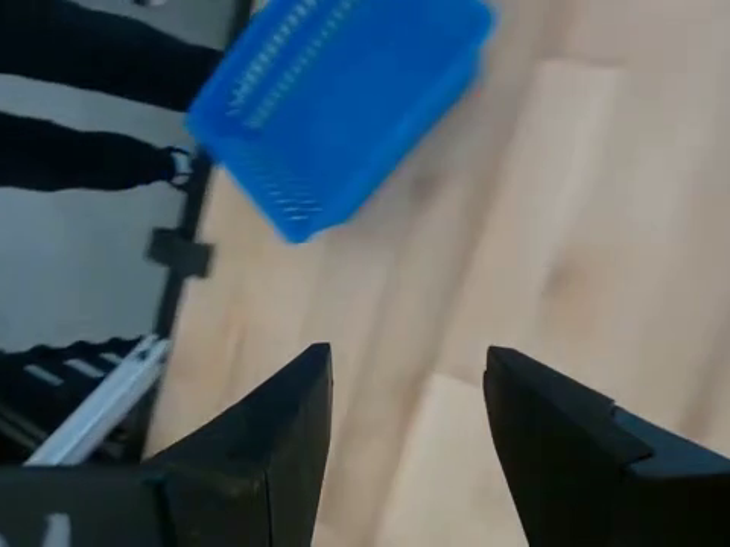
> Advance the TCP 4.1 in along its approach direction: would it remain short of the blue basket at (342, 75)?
Yes.
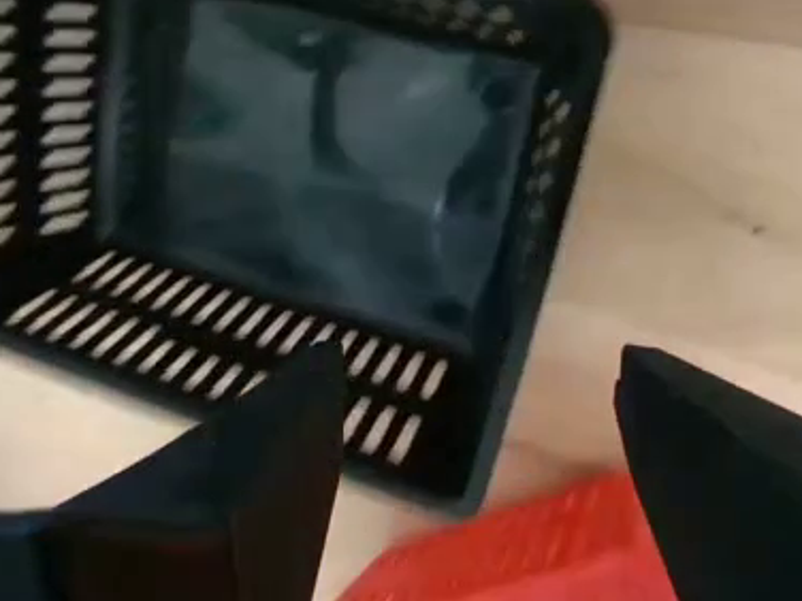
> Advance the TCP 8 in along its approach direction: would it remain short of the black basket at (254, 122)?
No.
